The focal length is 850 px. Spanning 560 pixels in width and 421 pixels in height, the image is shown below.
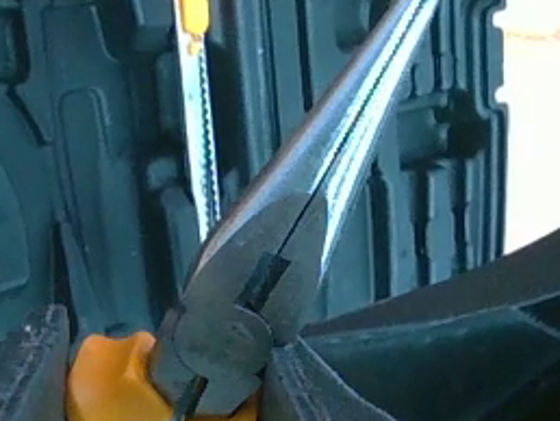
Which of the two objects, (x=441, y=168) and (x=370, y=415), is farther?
(x=441, y=168)

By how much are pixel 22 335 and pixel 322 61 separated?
8.05 inches

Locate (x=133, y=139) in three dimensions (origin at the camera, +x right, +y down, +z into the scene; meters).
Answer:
(-0.048, -0.023, 0.272)

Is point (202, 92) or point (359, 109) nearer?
point (359, 109)

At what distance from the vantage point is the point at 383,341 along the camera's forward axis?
16.8 cm

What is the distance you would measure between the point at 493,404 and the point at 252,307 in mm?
77

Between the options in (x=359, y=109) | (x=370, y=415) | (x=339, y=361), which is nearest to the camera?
(x=370, y=415)

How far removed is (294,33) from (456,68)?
10.4 cm

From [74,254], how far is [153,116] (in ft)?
0.174

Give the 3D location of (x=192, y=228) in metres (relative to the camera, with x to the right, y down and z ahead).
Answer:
(-0.029, 0.006, 0.273)

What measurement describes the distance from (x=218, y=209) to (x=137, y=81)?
0.049 m

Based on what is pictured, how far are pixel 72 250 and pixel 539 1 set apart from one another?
0.325 meters

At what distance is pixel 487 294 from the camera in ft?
0.570

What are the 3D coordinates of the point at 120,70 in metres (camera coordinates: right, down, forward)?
(-0.051, -0.044, 0.266)

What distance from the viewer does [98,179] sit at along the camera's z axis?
0.265 m

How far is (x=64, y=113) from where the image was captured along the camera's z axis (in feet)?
0.832

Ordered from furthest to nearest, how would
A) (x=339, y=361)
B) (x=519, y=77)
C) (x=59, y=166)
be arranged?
1. (x=519, y=77)
2. (x=59, y=166)
3. (x=339, y=361)

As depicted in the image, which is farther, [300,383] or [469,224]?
[469,224]

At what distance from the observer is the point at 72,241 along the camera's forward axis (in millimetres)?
255

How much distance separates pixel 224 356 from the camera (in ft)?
0.428

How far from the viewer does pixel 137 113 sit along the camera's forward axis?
0.894 feet

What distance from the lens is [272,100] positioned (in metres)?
0.287

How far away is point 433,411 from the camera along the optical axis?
0.585 feet
